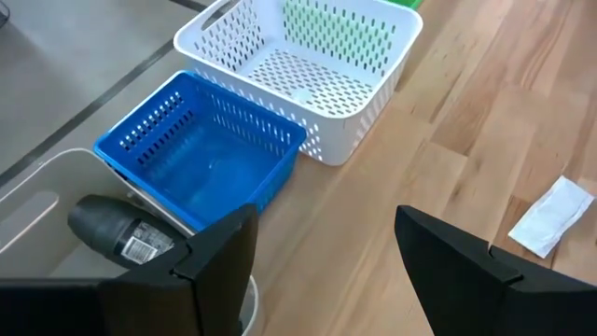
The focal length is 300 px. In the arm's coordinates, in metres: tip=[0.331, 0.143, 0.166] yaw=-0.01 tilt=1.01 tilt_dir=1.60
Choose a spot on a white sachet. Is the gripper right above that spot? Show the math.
White sachet: at (549, 217)
Where the gripper would land: (324, 318)
Error right in the picture ≈ 0.190 m
Error up in the picture ≈ 0.071 m
Picture right, in the arm's axes = (cos(yaw), sin(yaw)) = (cos(-0.01), sin(-0.01)) = (1.000, -0.010)
Picture up, in the arm's axes = (-sin(yaw), cos(yaw)) = (0.010, 1.000)
Move = error right · picture right + error up · picture up = 0.190 · (1.000, -0.010) + 0.071 · (0.010, 1.000) = (0.191, 0.069) m
Goal = tip + move = (0.331, 0.143) + (0.191, 0.069) = (0.522, 0.212) m
Distance to move = √(0.191² + 0.069²) = 0.203 m
Lined up (within 0.02 m)? 0.203 ≥ 0.02, so no
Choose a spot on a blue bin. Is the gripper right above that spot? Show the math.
Blue bin: at (201, 153)
Where the gripper would land: (324, 318)
Error right in the picture ≈ -0.121 m
Error up in the picture ≈ 0.153 m
Picture right, in the arm's axes = (cos(yaw), sin(yaw)) = (cos(-0.01), sin(-0.01)) = (1.000, -0.010)
Picture up, in the arm's axes = (-sin(yaw), cos(yaw)) = (0.010, 1.000)
Move = error right · picture right + error up · picture up = -0.121 · (1.000, -0.010) + 0.153 · (0.010, 1.000) = (-0.119, 0.154) m
Goal = tip + move = (0.331, 0.143) + (-0.119, 0.154) = (0.212, 0.297) m
Distance to move = √((-0.119)² + 0.154²) = 0.195 m
Lined up (within 0.02 m)? 0.195 ≥ 0.02, so no
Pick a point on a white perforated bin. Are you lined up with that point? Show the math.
White perforated bin: at (308, 64)
Where the gripper would land: (324, 318)
Error right in the picture ≈ -0.008 m
Error up in the picture ≈ 0.272 m
Picture right, in the arm's axes = (cos(yaw), sin(yaw)) = (cos(-0.01), sin(-0.01)) = (1.000, -0.010)
Picture up, in the arm's axes = (-sin(yaw), cos(yaw)) = (0.010, 1.000)
Move = error right · picture right + error up · picture up = -0.008 · (1.000, -0.010) + 0.272 · (0.010, 1.000) = (-0.005, 0.272) m
Goal = tip + move = (0.331, 0.143) + (-0.005, 0.272) = (0.326, 0.415) m
Distance to move = √((-0.005)² + 0.272²) = 0.272 m
Lined up (within 0.02 m)? 0.272 ≥ 0.02, so no
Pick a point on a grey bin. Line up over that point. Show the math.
Grey bin: at (36, 202)
Where the gripper would land: (324, 318)
Error right in the picture ≈ -0.216 m
Error up in the picture ≈ 0.068 m
Picture right, in the arm's axes = (cos(yaw), sin(yaw)) = (cos(-0.01), sin(-0.01)) = (1.000, -0.010)
Picture up, in the arm's axes = (-sin(yaw), cos(yaw)) = (0.010, 1.000)
Move = error right · picture right + error up · picture up = -0.216 · (1.000, -0.010) + 0.068 · (0.010, 1.000) = (-0.215, 0.070) m
Goal = tip + move = (0.331, 0.143) + (-0.215, 0.070) = (0.116, 0.213) m
Distance to move = √((-0.215)² + 0.070²) = 0.226 m
Already lined up (within 0.02 m)? 0.226 ≥ 0.02, so no
